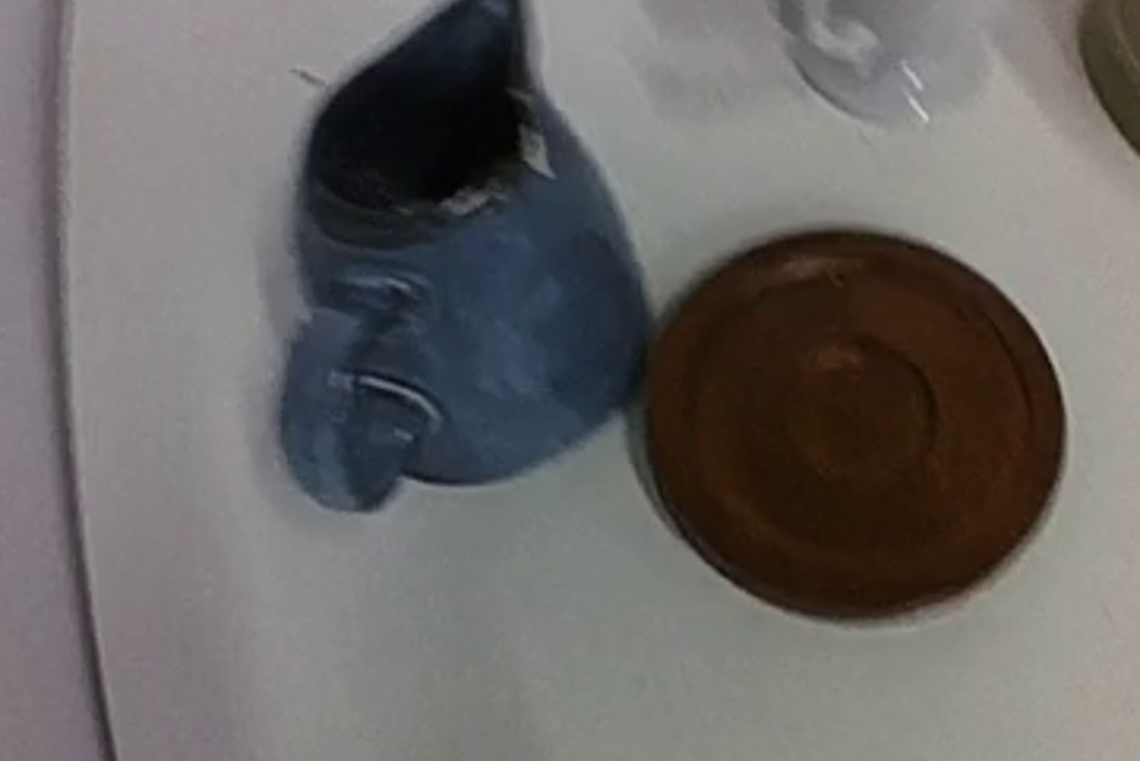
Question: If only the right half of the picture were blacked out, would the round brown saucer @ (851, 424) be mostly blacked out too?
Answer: yes

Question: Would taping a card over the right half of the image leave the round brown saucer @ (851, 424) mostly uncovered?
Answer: no

